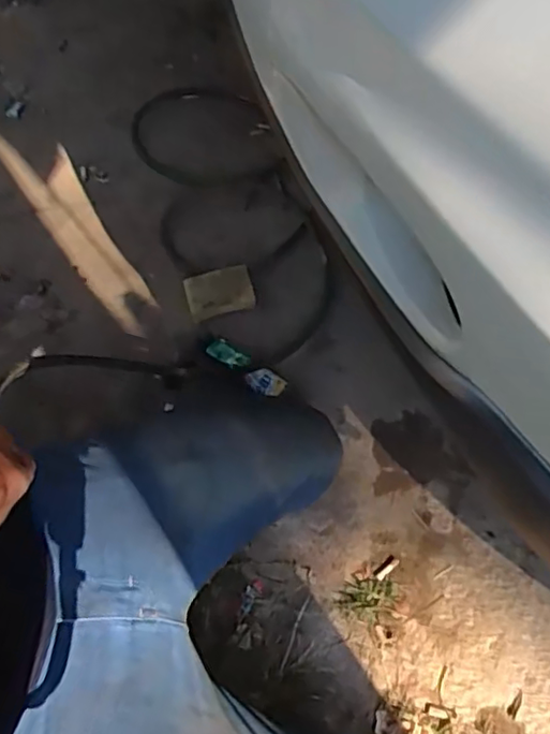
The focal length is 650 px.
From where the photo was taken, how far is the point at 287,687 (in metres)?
0.746

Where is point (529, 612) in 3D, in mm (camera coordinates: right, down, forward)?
(315, 304, 794)

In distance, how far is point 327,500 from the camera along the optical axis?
0.879 meters

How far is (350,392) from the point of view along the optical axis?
97.6 cm

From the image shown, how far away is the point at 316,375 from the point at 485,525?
324mm

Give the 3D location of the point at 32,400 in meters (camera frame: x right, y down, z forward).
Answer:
(-0.334, 0.046, 0.882)

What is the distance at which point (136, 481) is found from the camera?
0.659 metres

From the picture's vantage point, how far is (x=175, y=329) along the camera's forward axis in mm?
1041

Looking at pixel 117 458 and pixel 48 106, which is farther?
pixel 48 106

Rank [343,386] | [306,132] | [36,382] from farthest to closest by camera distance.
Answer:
1. [343,386]
2. [36,382]
3. [306,132]

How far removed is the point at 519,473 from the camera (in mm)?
417

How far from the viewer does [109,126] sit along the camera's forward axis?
4.434 ft

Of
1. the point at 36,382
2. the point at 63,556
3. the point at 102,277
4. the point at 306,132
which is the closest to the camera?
the point at 306,132

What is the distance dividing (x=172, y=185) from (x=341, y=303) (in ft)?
1.450

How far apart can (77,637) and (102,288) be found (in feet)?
2.196

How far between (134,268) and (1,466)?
0.735m

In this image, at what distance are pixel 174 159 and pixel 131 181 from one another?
0.326 ft

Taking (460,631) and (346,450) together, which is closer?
(460,631)

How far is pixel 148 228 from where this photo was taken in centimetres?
120.5

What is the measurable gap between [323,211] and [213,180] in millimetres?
773

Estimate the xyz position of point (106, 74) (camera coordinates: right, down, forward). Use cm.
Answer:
(-37.8, -65.5, 146.6)

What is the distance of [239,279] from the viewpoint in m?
1.046

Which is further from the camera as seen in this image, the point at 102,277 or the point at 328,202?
the point at 102,277
